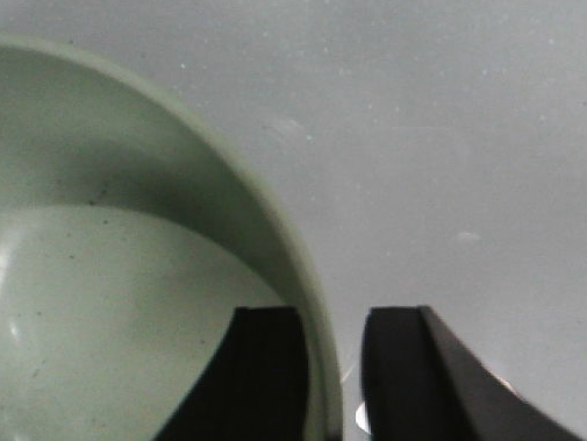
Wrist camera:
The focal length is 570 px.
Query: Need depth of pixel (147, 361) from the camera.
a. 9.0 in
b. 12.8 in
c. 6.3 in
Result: c.
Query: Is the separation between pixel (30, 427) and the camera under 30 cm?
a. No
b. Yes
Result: b.
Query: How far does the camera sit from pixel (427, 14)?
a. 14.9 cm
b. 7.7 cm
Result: a.
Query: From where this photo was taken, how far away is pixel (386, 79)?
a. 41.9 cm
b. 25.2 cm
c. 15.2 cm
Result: c.
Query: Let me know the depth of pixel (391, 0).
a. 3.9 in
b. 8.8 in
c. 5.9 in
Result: c.
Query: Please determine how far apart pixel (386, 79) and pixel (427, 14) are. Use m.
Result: 0.020 m
